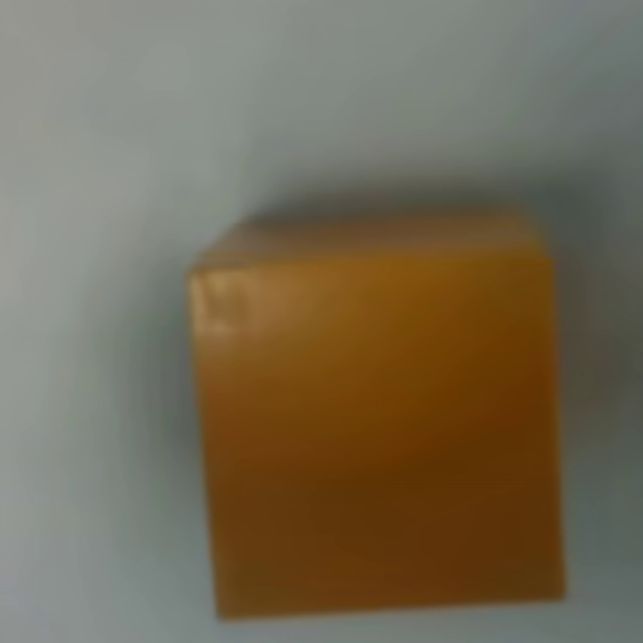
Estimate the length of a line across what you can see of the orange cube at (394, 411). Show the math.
Physical size ≈ 3.8 cm
Edges: (203, 423), (557, 401)
Apparent size = √((557 − 203)² + (423 − 401)²) = 355 px
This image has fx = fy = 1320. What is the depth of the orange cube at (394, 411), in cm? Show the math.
Distance = focal length × physical size / apparent size = 1320 × 3.8 / 355 = 14.1 cm
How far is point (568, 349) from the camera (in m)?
0.175
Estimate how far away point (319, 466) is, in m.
0.142
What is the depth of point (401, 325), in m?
0.141
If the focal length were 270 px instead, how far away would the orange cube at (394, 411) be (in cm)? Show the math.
Distance = focal length × physical size / apparent size = 270 × 3.8 / 355 = 2.9 cm
